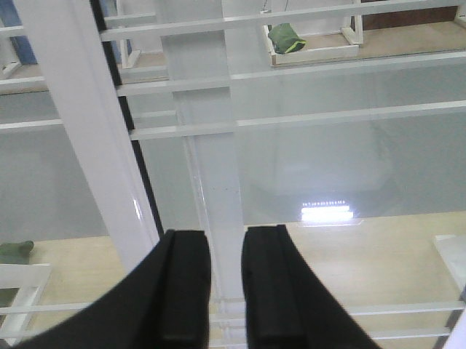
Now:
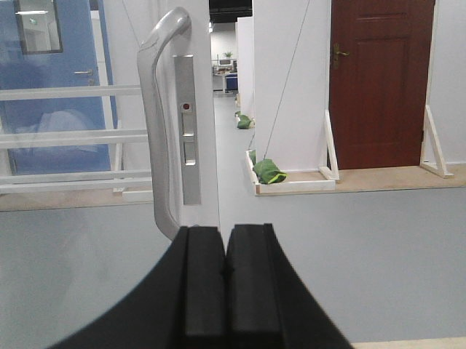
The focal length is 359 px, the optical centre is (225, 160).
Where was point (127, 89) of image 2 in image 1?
[122, 29]
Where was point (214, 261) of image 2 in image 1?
on the gripper
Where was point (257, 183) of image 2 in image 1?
[273, 53]
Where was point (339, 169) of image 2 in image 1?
[364, 29]
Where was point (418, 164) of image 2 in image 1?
[452, 19]
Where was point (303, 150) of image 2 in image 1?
[325, 9]
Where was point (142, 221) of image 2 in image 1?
[160, 166]
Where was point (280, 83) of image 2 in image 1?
out of view
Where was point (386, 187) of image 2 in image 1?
[413, 49]
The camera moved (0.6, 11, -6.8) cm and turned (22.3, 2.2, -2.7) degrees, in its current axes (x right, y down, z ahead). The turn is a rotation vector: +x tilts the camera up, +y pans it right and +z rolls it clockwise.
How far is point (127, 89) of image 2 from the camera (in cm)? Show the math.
In image 1: (122, 29)
Lens distortion: small
Corrected for the turn = (122, 29) rotated by (-22.3, -2.2, 2.7) degrees = (117, 169)
Shift in y = 169 - 89 = 80 px
Pixels from centre = 169 - 160 = 9 px
Depth = (focal length * move down - pixels from centre * move ahead) / shift = (359 * 11 - 9 * (-6.8)) / 80 = (3949 - (-61.2)) / 80 = 4010.2 / 80 = 50.1 cm
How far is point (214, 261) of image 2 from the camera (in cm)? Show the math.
In image 1: it moves with the camera, so can't triangulate
Depth ~ 9.7 cm
